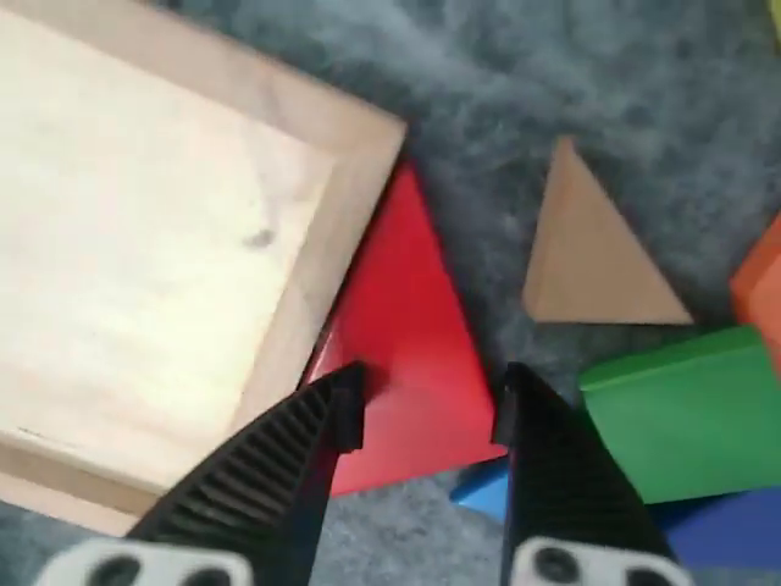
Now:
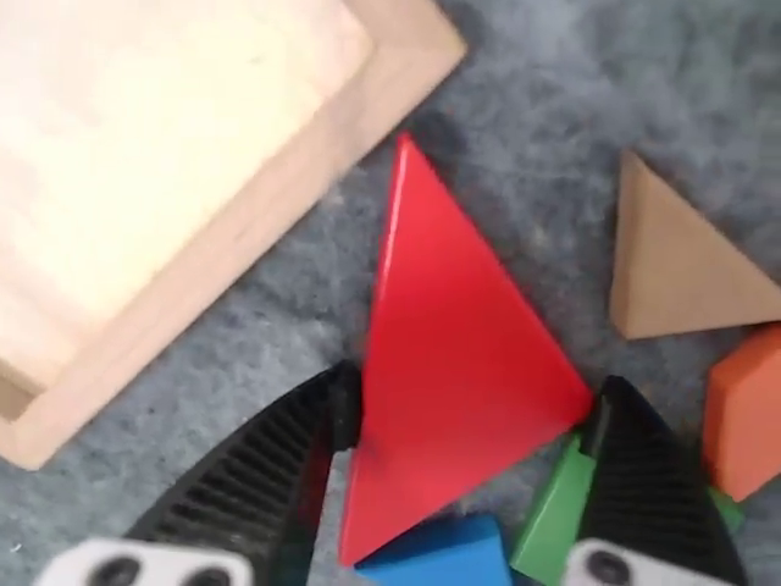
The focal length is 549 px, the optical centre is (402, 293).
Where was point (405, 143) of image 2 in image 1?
moved
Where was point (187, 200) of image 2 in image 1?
[183, 299]
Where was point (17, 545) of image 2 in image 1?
out of view
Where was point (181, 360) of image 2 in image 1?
hidden
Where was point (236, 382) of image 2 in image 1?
hidden
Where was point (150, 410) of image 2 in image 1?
hidden
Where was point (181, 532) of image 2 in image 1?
on the gripper
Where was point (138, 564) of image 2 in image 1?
on the gripper
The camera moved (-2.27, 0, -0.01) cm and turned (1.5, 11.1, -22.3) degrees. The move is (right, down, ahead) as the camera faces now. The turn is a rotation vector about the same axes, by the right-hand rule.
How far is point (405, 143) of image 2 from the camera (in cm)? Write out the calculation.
Match in image 1: it moved, so can't triangulate
Depth ~ 9.4 cm
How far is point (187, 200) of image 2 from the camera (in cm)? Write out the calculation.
Match in image 1: (183, 299)
Lens distortion: small
Corrected for the turn = (183, 299) rotated by (-1.5, -11.1, 22.3) degrees = (64, 200)
Disparity in x = 64 - 187 = -123 px
Pixels from centre = 64 - 402 = -338 px
Depth = (focal length * move right - pixels from centre * move ahead) / disparity = (549 * (-2.27) - (-338) * (-0.01)) / (-123) = (-1246.23 - 3.38) / (-123) = -1249.61 / (-123) = 10.2 cm
